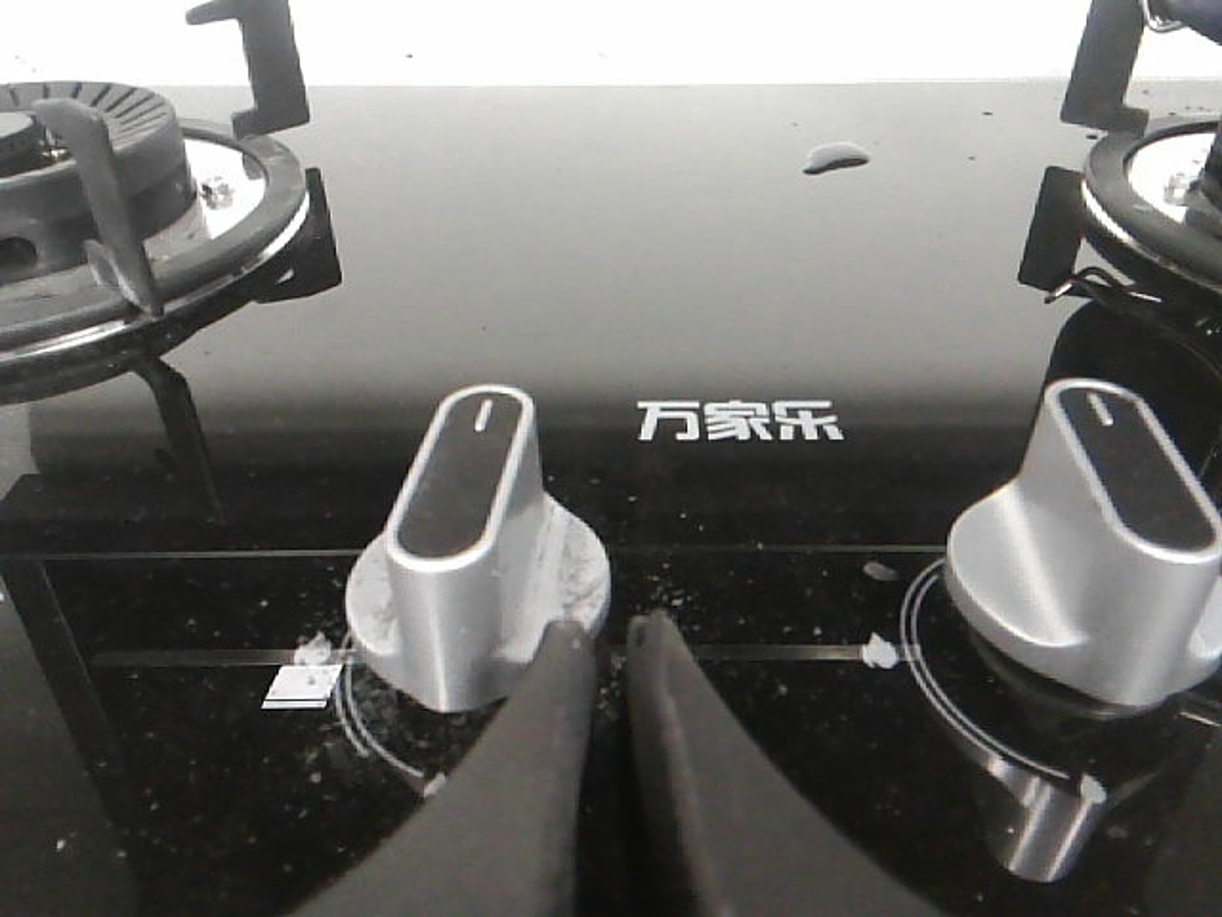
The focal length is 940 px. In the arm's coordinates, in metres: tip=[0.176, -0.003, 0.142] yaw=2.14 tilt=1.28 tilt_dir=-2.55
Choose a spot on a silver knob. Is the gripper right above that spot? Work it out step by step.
Silver knob: at (468, 547)
Where the gripper would land: (608, 688)
Gap right in the picture ≈ -0.018 m
Gap up in the picture ≈ 0.017 m
Picture right, in the arm's axes = (cos(yaw), sin(yaw)) = (cos(2.14), sin(2.14)) = (-0.539, 0.842)
Picture up, in the arm's axes = (-sin(yaw), cos(yaw)) = (-0.842, -0.539)
Move = gap right × picture right + gap up × picture up = -0.018 × (-0.539, 0.842) + 0.017 × (-0.842, -0.539) = (-0.005, -0.024) m
Target = tip + move = (0.176, -0.003) + (-0.005, -0.024) = (0.171, -0.027) m
Distance to move = √((-0.005)² + (-0.024)²) = 0.025 m
Lined up (within 0.02 m)? 0.025 ≥ 0.02, so no
